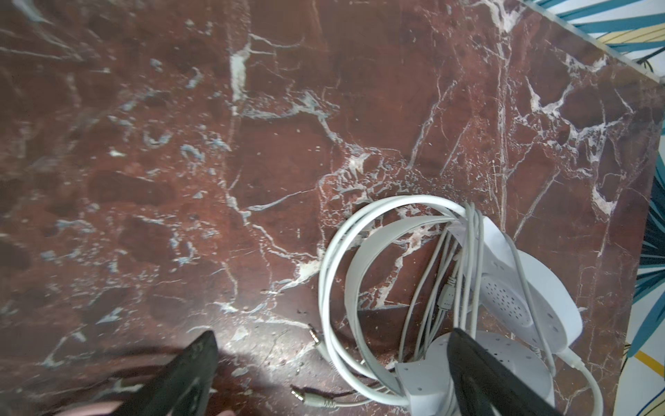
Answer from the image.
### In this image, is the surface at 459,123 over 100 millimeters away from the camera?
Yes.

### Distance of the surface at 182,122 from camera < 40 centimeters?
Yes.

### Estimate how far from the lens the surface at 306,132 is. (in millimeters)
Roughly 207 millimeters from the viewpoint.

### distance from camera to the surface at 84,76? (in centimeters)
About 15.9 centimeters.

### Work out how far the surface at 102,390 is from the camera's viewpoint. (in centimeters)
Close to 17.4 centimeters.

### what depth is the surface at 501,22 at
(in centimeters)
26.5 centimeters from the camera.

